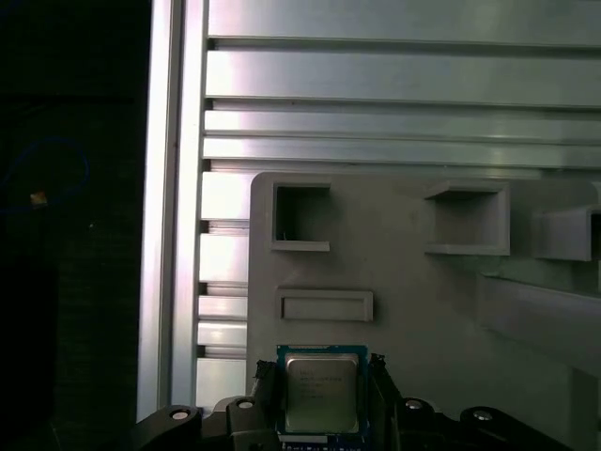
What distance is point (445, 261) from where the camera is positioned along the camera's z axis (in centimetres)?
23.0

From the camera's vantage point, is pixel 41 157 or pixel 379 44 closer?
pixel 379 44

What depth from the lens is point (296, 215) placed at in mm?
231

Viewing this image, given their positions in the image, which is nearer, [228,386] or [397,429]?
[397,429]

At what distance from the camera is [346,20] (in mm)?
241

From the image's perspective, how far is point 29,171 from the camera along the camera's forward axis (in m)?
1.091

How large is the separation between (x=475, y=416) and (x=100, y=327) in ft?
3.899

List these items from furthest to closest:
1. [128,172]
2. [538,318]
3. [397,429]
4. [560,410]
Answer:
[128,172] → [560,410] → [538,318] → [397,429]

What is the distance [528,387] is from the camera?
0.747ft

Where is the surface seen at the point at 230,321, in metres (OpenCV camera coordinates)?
(-0.045, 0.059, 0.238)

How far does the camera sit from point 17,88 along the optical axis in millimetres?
1098

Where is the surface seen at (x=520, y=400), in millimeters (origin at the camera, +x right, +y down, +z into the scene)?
(136, 106, 228)

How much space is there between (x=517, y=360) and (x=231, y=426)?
208mm

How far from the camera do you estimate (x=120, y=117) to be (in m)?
1.094

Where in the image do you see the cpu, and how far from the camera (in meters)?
[319,393], 0.143 meters

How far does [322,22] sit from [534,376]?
262mm

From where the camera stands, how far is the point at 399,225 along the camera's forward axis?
23.0cm

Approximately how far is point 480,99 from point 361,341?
0.568 ft
